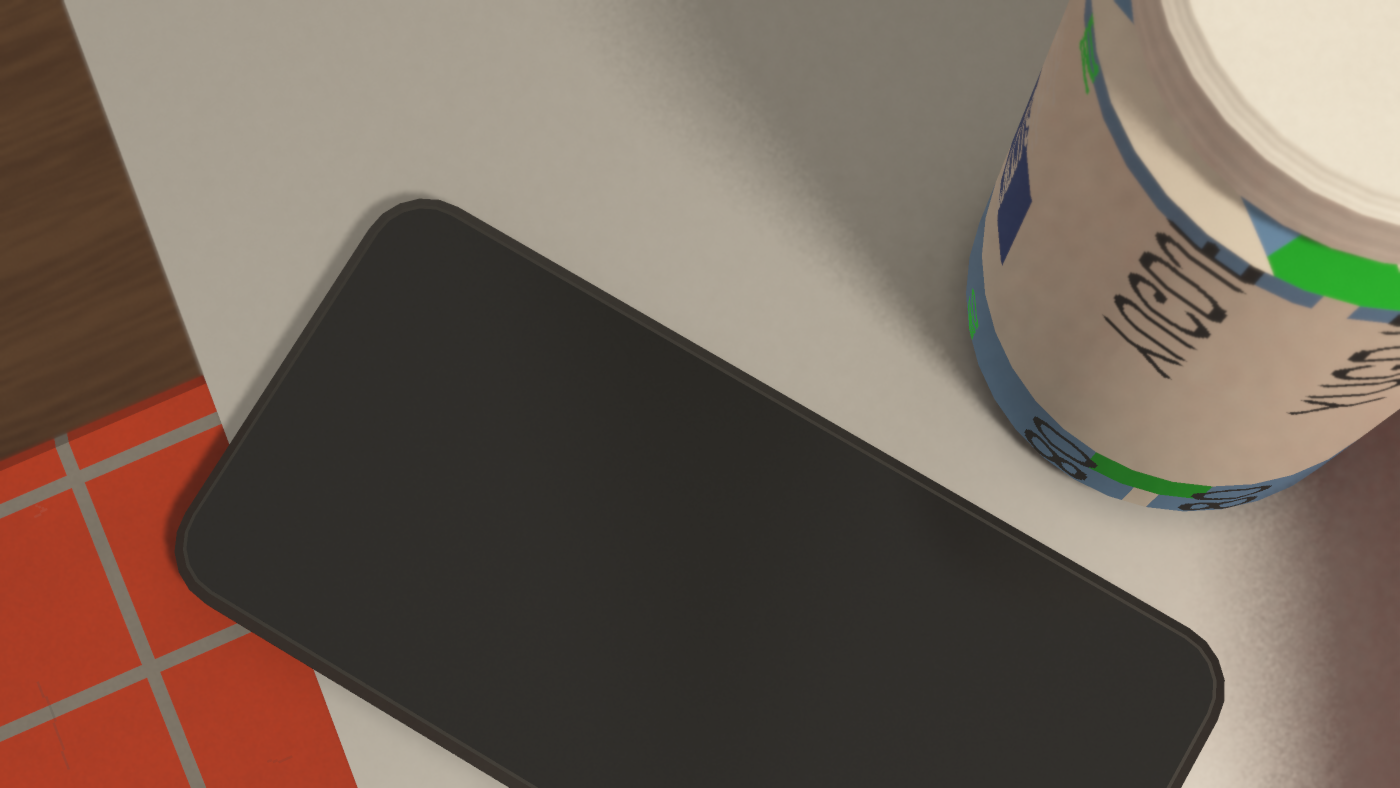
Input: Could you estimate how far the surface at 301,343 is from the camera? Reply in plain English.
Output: The z-distance from the camera to the surface at 301,343 is 35cm.
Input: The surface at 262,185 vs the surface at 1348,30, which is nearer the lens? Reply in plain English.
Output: Measured from the camera, the closer of the surface at 262,185 and the surface at 1348,30 is the surface at 1348,30.
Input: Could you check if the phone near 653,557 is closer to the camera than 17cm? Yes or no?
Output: No.
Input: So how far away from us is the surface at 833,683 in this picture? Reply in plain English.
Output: The camera is separated from the surface at 833,683 by 34cm.
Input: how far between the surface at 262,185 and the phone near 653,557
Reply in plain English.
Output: Taking depth into account, the surface at 262,185 and the phone near 653,557 are 8cm apart.
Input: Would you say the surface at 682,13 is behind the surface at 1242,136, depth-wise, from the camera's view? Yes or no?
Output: Yes.
